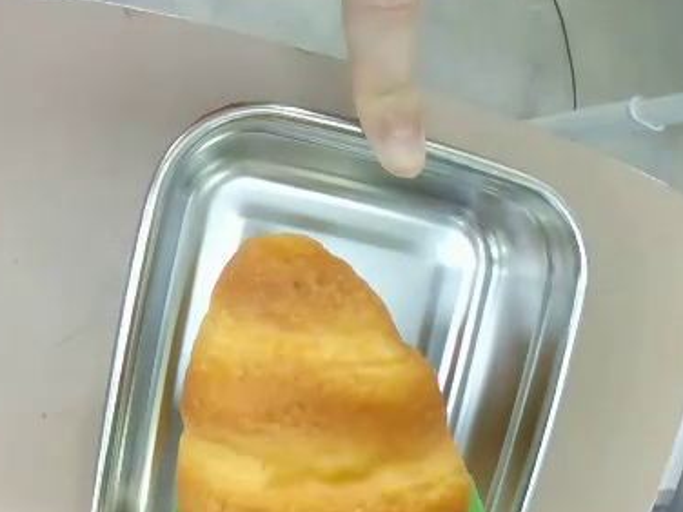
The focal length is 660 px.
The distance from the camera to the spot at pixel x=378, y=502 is 10cm.
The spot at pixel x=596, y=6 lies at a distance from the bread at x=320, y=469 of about 140cm.
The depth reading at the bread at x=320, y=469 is 10cm.
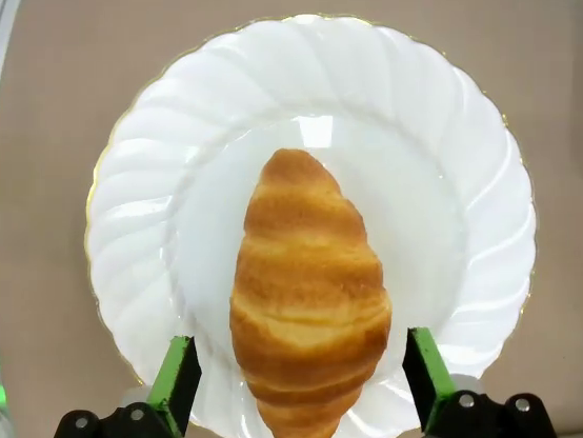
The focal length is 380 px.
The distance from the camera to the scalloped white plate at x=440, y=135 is 16cm.
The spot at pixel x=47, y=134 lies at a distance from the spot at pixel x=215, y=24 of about 11cm.
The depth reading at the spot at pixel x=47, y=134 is 17cm.
